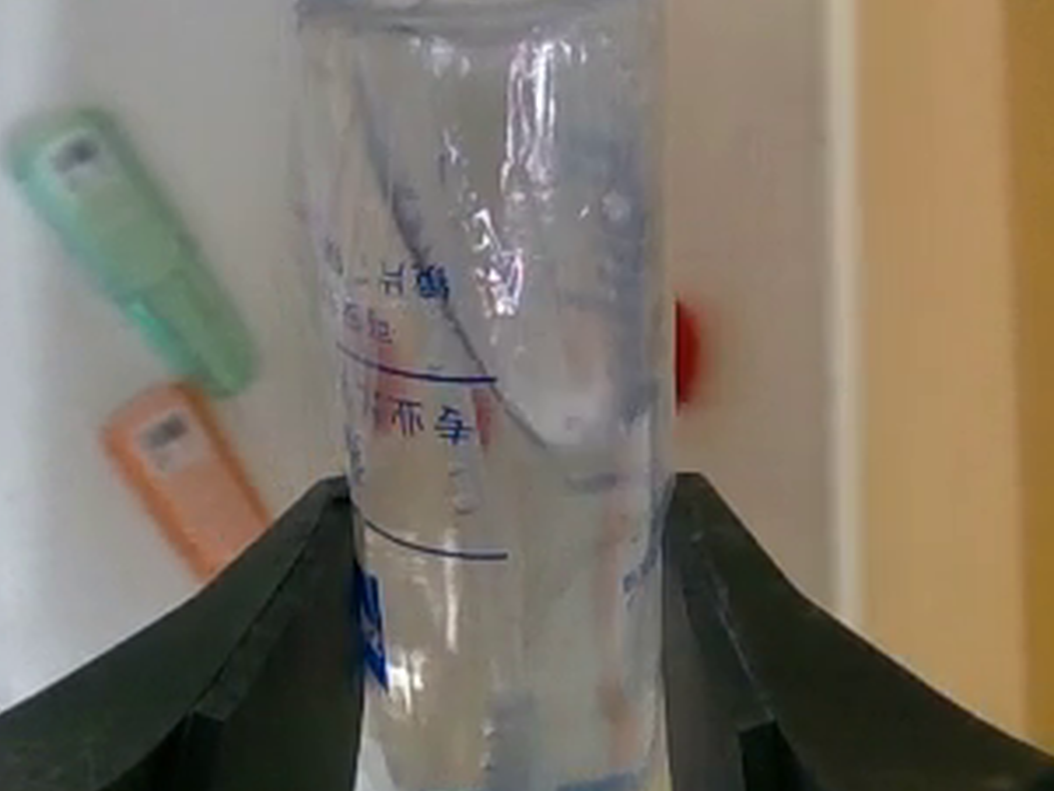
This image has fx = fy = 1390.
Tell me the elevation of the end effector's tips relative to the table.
About 24.0 cm
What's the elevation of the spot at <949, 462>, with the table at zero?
About 17.1 cm
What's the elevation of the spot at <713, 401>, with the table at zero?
About 20.8 cm
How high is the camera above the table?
About 37.1 cm
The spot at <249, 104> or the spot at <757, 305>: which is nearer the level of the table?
The spot at <249, 104>
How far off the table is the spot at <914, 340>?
About 17.1 cm
